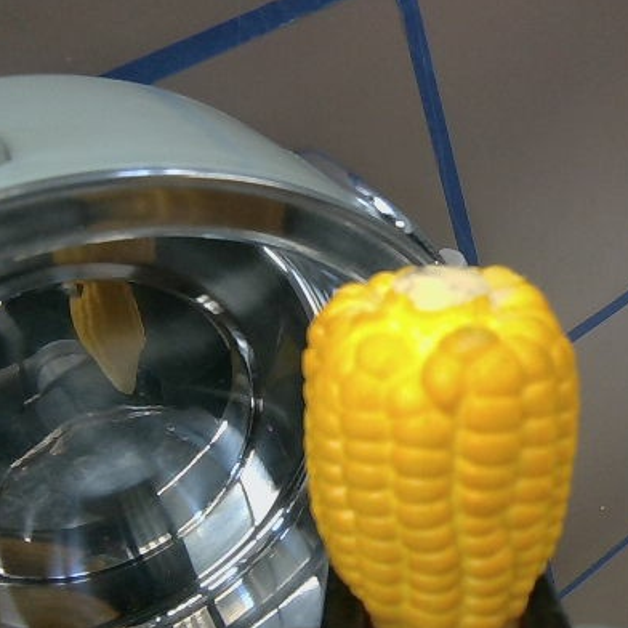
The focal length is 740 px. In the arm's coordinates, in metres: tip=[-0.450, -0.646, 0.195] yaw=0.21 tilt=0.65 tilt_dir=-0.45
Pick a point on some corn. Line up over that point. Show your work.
Corn: pixel (441, 383)
Spot straight below the gripper: (194, 321)
Gap right in the picture ≈ -0.015 m (as if seen from straight overhead; perspective puts the point's pixel right of the landing spot)
Gap up in the picture ≈ 0.070 m (as if seen from straight overhead; perspective puts the point's pixel below the landing spot)
Picture right, in the arm's axes = (cos(yaw), sin(yaw)) = (cos(0.21), sin(0.21)) = (0.978, 0.208)
Picture up, in the arm's axes = (-sin(yaw), cos(yaw)) = (-0.208, 0.978)
Move = gap right * picture right + gap up * picture up = -0.015 * (0.978, 0.208) + 0.070 * (-0.208, 0.978) = (-0.029, 0.065) m
Goal = tip + move = (-0.450, -0.646) + (-0.029, 0.065) = (-0.479, -0.581) m
Distance to move = sqrt((-0.029)^2 + 0.065^2) = 0.071 m
Lined up to begin with (within 0.02 m)? 0.071 >= 0.02, so no
